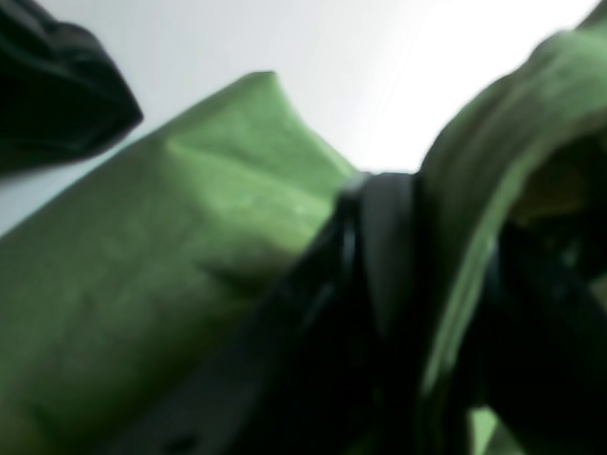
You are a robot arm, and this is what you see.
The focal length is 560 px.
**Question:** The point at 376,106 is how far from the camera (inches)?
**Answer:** 9 inches

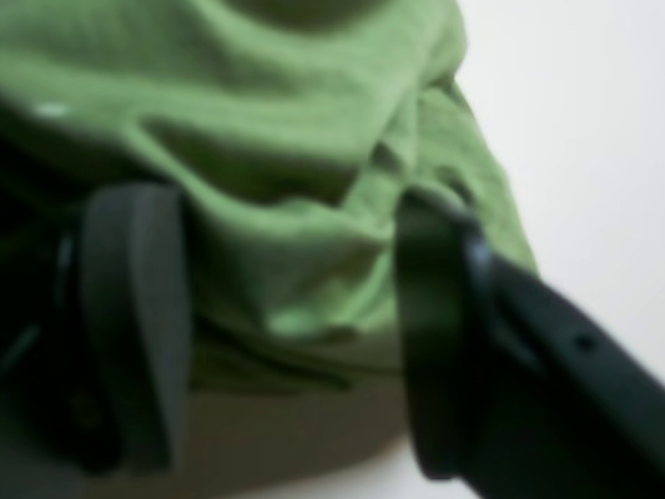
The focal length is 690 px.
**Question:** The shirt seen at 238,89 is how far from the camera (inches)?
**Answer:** 5 inches

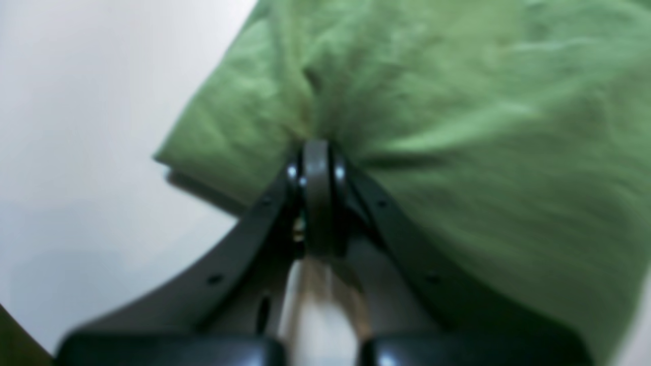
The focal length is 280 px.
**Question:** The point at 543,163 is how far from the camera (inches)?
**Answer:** 5 inches

